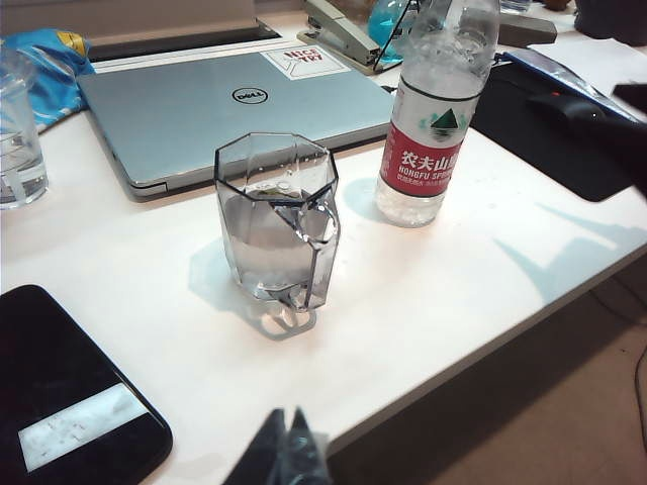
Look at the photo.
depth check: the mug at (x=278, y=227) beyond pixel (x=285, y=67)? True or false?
False.
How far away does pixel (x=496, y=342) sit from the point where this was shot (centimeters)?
34
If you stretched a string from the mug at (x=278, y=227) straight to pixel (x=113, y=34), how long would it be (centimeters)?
55
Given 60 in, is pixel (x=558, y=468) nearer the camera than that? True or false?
True.
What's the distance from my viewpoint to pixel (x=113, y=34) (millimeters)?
657
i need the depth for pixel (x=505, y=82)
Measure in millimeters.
668
